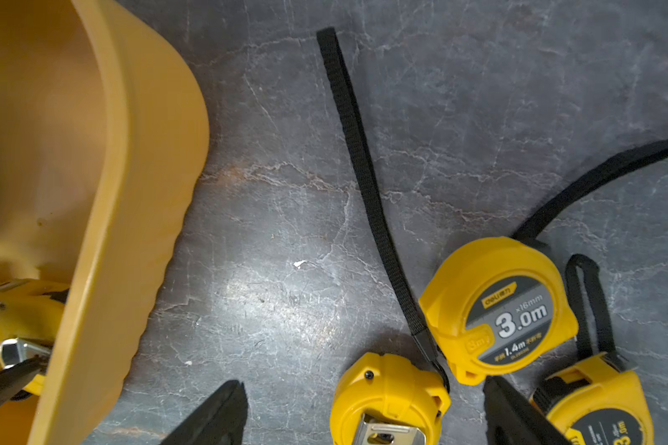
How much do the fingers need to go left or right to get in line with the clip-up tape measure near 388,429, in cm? right by 1.2
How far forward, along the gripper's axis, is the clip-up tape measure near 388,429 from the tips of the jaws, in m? 0.024
